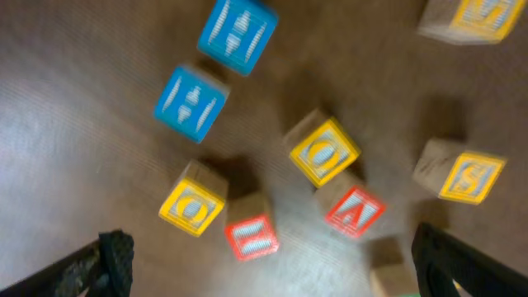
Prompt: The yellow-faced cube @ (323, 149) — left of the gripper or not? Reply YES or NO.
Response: NO.

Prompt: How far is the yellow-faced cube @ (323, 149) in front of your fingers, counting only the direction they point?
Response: Estimated 69 mm.

